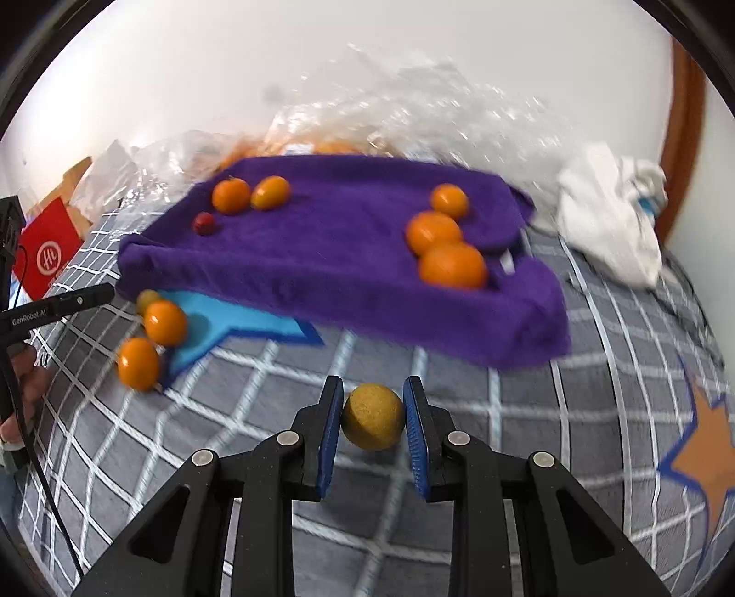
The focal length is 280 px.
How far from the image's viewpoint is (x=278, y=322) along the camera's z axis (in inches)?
6.76

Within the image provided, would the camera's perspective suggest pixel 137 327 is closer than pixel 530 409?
No

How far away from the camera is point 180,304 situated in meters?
0.184

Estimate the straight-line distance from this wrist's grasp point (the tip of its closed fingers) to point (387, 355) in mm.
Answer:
31

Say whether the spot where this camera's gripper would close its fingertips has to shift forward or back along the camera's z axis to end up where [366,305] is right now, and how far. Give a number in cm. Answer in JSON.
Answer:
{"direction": "forward", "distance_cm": 2.4}

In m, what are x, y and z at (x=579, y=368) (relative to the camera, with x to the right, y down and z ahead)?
(0.128, 0.035, 0.140)

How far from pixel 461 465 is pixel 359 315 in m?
0.103

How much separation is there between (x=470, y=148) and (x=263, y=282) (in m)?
0.320

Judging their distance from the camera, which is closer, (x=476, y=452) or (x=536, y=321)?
(x=476, y=452)

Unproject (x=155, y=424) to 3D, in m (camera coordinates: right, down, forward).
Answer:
(-0.125, 0.065, 0.118)

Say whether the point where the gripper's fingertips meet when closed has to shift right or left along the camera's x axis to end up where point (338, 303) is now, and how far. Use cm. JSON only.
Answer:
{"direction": "left", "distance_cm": 2.0}

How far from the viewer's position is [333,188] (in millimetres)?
295

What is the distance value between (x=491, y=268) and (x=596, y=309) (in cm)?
9.1

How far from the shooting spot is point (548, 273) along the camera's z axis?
14.8cm

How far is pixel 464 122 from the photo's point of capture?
0.306m

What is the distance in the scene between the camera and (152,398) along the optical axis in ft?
0.424

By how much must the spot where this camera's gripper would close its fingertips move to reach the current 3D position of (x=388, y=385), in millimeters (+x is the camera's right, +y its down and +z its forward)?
(7, 2, 14)

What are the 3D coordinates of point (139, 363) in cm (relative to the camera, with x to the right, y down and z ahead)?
(-13.8, 3.0, 12.3)

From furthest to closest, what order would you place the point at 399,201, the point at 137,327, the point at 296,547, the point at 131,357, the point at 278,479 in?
the point at 399,201 → the point at 137,327 → the point at 131,357 → the point at 296,547 → the point at 278,479

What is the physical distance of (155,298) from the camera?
0.541 ft

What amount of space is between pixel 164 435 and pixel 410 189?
0.993ft

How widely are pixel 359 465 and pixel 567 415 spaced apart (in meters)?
0.113

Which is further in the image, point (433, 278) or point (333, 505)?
point (433, 278)

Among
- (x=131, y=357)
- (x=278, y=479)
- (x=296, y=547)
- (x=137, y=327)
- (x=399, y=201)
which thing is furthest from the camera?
(x=399, y=201)

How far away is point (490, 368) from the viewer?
0.146m

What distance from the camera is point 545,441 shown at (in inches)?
4.47

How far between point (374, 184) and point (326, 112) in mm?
183
